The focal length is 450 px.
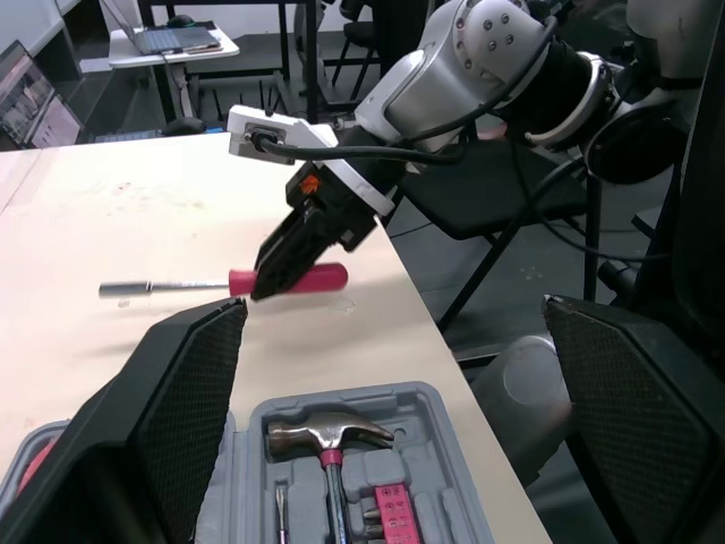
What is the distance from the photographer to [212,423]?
81 mm

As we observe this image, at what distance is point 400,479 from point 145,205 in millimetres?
428

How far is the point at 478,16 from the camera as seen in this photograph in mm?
255

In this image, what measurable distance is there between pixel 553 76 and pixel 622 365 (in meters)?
0.27

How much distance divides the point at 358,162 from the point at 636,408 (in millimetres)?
242

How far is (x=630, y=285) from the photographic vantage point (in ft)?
2.11

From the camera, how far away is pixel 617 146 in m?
0.31

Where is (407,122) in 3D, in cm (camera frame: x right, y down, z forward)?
(2.8, -9.6, 28.8)

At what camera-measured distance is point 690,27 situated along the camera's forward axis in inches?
9.88

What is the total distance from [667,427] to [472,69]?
0.830 ft

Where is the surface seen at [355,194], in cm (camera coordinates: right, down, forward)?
(-0.6, -5.1, 29.2)

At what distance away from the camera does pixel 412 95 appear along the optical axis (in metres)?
0.28

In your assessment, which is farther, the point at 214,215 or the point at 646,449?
the point at 214,215

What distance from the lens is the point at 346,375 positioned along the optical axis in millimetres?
313

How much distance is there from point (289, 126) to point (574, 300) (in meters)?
0.23

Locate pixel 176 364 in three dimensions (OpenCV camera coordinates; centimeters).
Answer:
(-2.9, 1.4, 6.8)

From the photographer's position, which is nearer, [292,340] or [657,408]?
[657,408]

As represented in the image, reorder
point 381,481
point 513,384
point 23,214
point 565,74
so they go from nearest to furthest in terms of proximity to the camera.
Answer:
point 381,481
point 565,74
point 513,384
point 23,214

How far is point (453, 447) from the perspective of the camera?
0.849 ft

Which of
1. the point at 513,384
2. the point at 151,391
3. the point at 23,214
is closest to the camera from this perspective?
the point at 151,391

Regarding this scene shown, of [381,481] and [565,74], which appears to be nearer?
[381,481]

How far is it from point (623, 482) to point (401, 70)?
26.7 centimetres

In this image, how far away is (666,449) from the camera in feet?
0.21
